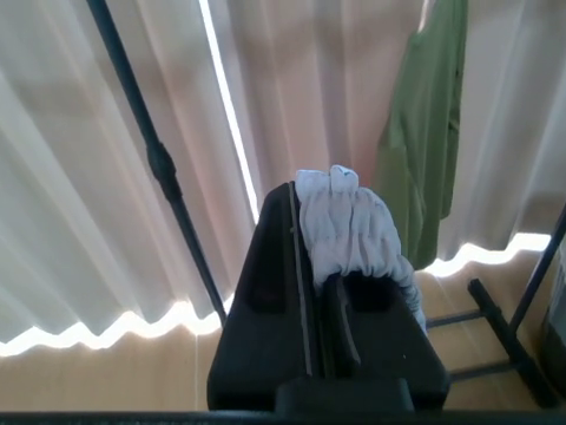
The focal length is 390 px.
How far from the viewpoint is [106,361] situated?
1.089 m

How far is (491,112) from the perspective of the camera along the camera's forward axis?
0.782 metres

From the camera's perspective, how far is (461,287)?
1123 mm

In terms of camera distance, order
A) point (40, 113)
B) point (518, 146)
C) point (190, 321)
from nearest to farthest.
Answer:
point (40, 113), point (518, 146), point (190, 321)

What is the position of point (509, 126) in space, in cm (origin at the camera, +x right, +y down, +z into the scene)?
(48.6, -18.3, 81.0)

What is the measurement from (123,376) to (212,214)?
57.8 centimetres

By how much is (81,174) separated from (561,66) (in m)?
0.957

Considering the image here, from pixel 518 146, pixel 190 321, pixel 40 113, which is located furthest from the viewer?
pixel 190 321

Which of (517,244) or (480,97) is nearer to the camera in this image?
(480,97)

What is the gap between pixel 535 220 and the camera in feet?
3.361

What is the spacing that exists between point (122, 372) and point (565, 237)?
1157 millimetres

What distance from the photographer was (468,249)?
112.4 cm

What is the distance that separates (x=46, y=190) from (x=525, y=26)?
3.139ft

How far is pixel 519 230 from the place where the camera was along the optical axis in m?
1.049

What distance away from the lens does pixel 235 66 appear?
0.640m

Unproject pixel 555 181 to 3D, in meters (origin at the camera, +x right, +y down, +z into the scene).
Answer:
(0.675, -0.077, 0.936)

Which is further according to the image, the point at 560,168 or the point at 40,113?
the point at 560,168

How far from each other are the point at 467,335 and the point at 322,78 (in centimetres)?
79.6

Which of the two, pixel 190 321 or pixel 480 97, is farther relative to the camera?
pixel 190 321

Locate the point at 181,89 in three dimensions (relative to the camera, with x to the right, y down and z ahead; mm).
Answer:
(-175, -213, 651)

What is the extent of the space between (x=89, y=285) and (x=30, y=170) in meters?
0.368

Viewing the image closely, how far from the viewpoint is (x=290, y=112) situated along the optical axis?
718 millimetres

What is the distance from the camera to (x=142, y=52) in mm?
609
